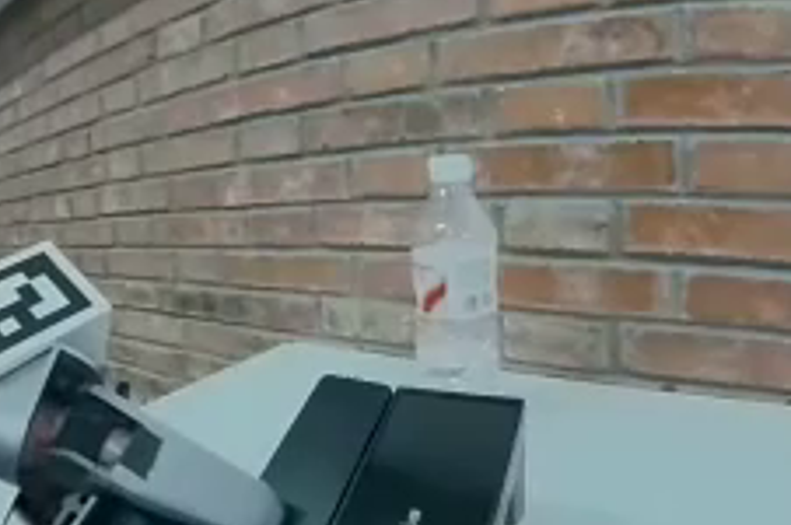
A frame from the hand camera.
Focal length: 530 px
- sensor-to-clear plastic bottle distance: 40 cm
